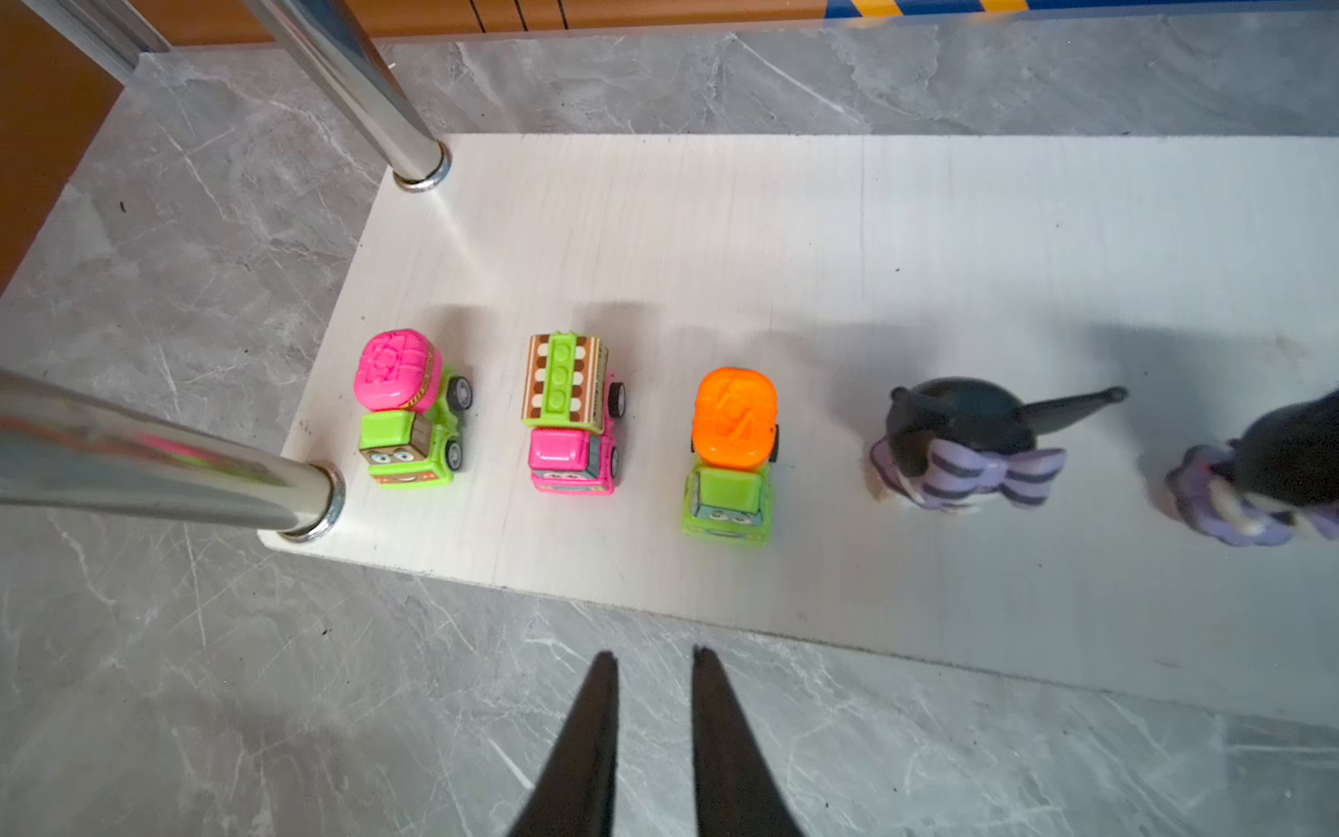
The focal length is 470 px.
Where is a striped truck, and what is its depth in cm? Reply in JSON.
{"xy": [572, 417], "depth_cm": 14.9}
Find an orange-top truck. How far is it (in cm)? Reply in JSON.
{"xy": [731, 452], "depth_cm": 14.2}
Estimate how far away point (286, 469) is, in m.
0.171
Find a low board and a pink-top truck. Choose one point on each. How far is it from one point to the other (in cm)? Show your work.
Low board: at (797, 253), depth ≈ 19.6 cm
Pink-top truck: at (405, 413), depth ≈ 16.2 cm
Offset across the image ≈ 15.8 cm
Depth offset = 19.6 - 16.2 = 3.4 cm
Total distance = √(offset across the image² + depth offset²) = √(15.8² + 3.4²) = 16.2 cm
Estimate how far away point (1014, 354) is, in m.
0.171
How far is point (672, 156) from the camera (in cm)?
22.0
